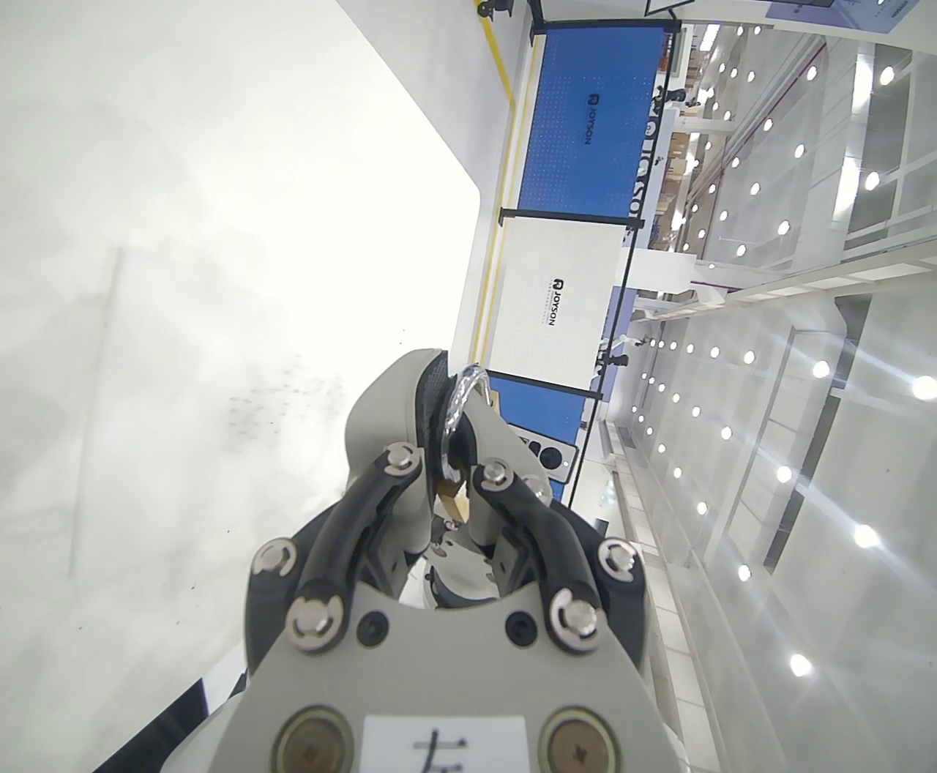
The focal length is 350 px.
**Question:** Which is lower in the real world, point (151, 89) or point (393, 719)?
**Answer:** Point (151, 89) is lower.

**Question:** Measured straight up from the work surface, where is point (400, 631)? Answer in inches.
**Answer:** It's 8.7 inches up.

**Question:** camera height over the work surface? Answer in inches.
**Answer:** It's 9.3 inches up.

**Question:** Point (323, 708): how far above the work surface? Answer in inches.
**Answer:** Its height is 8.5 inches.

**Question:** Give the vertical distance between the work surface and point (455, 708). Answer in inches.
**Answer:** It's 9.2 inches up.

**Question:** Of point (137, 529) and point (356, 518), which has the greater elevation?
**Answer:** It's point (356, 518).

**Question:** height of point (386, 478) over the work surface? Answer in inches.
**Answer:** It's 7.9 inches up.

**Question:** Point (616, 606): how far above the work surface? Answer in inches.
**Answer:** Its height is 10.1 inches.

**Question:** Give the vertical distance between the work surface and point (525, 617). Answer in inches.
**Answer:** Its height is 9.4 inches.

